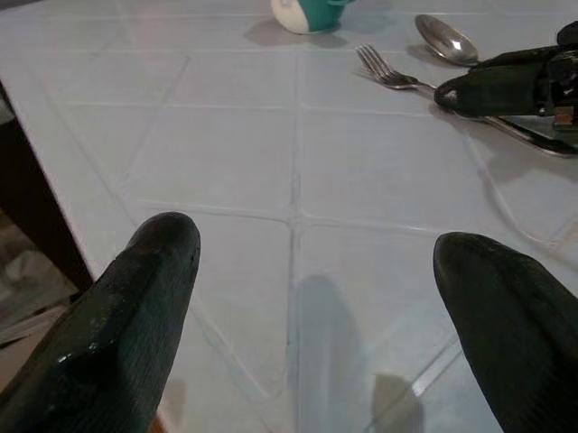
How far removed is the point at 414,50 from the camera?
0.337m

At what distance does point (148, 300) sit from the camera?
2.59 inches

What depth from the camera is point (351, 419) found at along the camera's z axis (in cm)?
13.0

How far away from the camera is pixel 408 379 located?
139 millimetres

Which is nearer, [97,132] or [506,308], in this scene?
[506,308]

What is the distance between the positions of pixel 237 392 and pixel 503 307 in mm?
104

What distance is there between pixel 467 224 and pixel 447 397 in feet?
0.299

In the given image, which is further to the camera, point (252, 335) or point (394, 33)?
point (394, 33)

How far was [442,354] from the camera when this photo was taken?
0.145 metres

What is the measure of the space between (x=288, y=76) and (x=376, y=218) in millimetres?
175

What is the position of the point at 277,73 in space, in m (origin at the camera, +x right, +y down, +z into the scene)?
(-0.016, -0.124, 0.319)

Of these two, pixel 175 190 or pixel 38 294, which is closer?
pixel 175 190

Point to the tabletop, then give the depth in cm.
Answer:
[298,163], 23.2 cm

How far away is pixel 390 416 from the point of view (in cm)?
13.1

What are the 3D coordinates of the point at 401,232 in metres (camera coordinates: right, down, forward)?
(0.054, 0.008, 0.189)

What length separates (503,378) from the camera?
0.071 m

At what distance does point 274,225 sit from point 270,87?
152 millimetres

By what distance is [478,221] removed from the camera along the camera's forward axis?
193 mm
